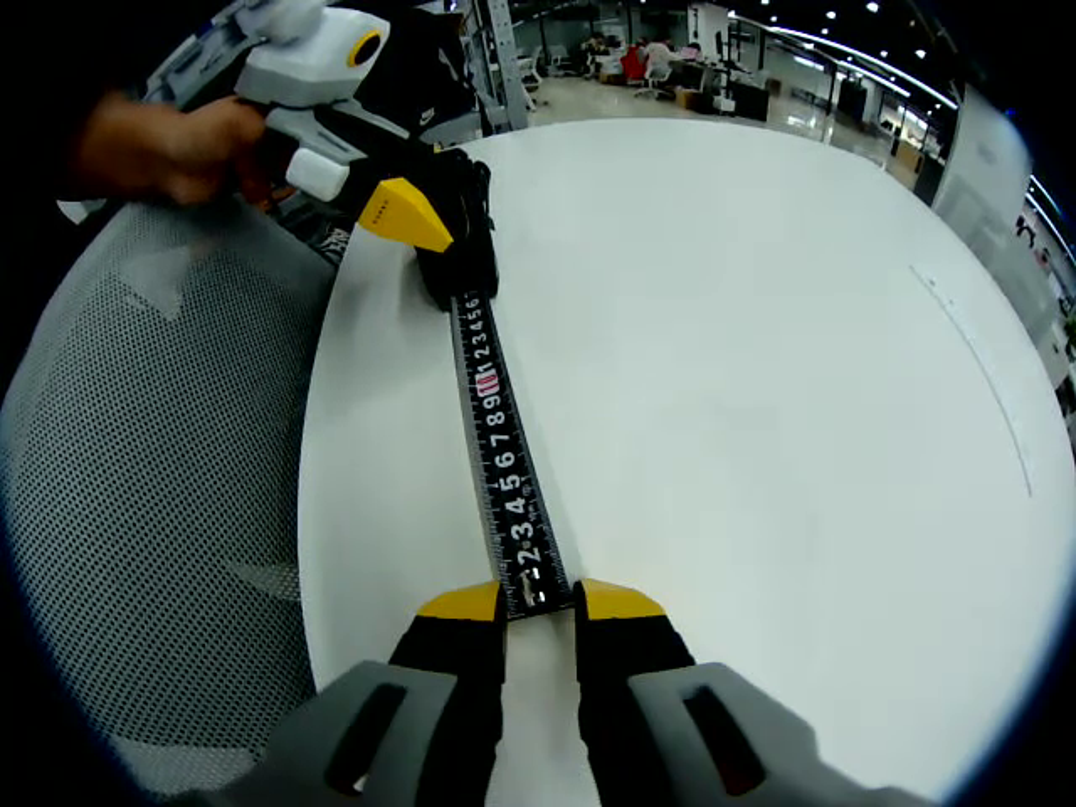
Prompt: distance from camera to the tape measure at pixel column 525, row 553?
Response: 0.120 m

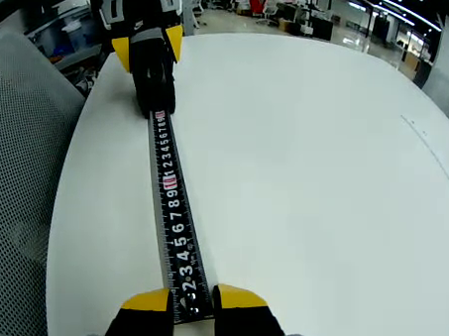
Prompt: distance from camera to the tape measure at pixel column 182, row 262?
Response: 0.124 m

